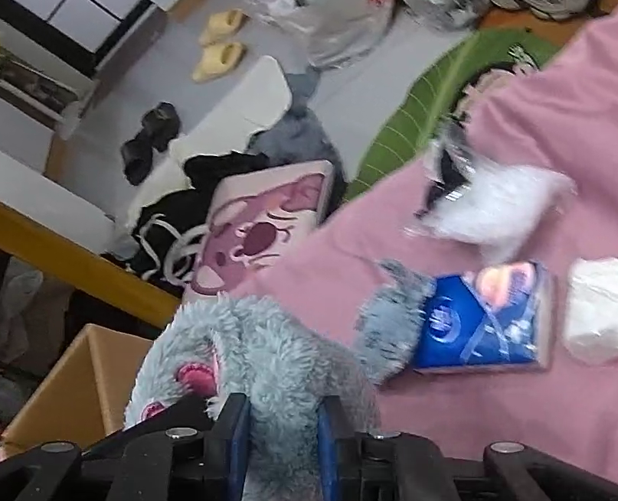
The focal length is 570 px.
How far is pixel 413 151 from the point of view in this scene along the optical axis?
1.02 metres

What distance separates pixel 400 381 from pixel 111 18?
288.6 cm

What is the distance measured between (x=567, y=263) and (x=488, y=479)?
20.4 centimetres

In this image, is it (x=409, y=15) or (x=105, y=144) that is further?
(x=105, y=144)

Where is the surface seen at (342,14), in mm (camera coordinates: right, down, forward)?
(76, -514, 1169)

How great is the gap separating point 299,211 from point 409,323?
767mm

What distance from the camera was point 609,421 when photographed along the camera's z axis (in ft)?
0.70

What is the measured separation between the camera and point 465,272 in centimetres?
28.4

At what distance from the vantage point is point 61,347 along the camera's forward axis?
1.33 meters

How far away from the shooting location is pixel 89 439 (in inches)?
16.07

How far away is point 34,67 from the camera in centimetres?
264.1

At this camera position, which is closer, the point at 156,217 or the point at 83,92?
the point at 156,217

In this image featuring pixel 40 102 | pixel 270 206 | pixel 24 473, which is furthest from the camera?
pixel 40 102

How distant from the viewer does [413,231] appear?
0.34 m

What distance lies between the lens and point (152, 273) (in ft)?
3.94

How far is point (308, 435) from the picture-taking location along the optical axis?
0.421 ft

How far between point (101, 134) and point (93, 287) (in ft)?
4.92

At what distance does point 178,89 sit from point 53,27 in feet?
4.14

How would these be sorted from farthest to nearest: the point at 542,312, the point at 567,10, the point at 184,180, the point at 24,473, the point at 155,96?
the point at 155,96
the point at 184,180
the point at 567,10
the point at 542,312
the point at 24,473

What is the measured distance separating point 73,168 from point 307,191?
166.2cm

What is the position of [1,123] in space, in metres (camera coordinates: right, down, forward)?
(-1.433, -0.610, 2.360)

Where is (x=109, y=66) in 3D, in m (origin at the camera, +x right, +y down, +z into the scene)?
(-1.024, -0.964, 2.732)

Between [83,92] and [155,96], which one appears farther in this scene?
[83,92]
